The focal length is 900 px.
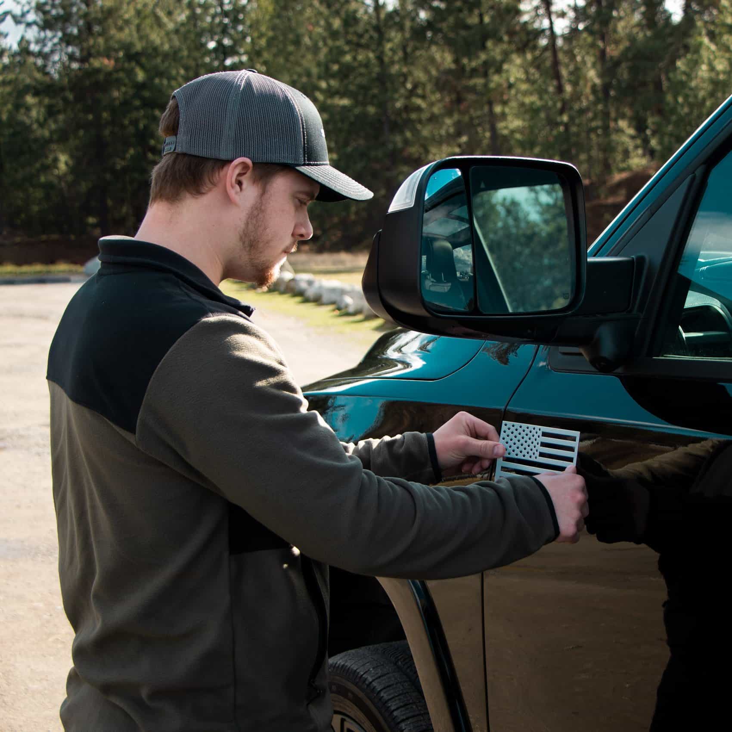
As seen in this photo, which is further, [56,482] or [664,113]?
[664,113]

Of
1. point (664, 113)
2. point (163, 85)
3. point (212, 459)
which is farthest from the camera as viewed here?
point (163, 85)

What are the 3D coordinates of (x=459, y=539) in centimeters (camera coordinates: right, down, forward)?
(17, 31, 158)

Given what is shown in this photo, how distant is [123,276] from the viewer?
1.59 metres

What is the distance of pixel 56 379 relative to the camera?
5.62 ft

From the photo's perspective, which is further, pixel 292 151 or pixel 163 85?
pixel 163 85

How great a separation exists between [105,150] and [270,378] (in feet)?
160

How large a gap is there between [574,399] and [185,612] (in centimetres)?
85

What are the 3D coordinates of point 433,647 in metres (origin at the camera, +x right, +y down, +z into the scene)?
(0.16, 0.65, 2.07)

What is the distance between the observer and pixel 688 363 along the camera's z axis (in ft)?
5.32

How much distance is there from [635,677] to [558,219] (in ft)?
3.34

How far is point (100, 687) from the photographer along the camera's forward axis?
1720mm

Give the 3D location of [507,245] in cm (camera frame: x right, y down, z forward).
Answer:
(42, -36, 265)

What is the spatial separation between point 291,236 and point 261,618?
734 mm

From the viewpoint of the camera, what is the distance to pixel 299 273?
30906 millimetres

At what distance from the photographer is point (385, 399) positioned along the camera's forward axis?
2.35 metres

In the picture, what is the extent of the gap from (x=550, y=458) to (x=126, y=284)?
0.88m

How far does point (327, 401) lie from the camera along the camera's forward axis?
103 inches

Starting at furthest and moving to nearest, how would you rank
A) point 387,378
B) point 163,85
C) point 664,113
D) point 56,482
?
point 163,85 → point 664,113 → point 387,378 → point 56,482

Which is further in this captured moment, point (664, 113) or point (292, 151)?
point (664, 113)

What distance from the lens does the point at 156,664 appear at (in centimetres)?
165

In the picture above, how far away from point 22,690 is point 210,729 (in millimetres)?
2611

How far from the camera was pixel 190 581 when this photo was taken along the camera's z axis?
160 centimetres
